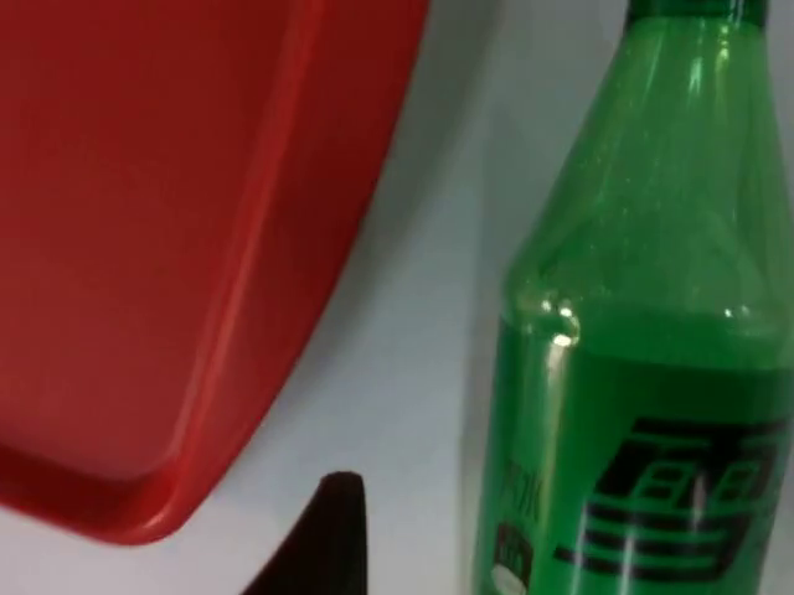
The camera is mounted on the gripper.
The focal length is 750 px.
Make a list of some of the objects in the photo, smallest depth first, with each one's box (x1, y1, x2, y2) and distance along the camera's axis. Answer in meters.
green bottle: [474, 0, 794, 595], 0.126 m
red plastic tray: [0, 0, 427, 544], 0.190 m

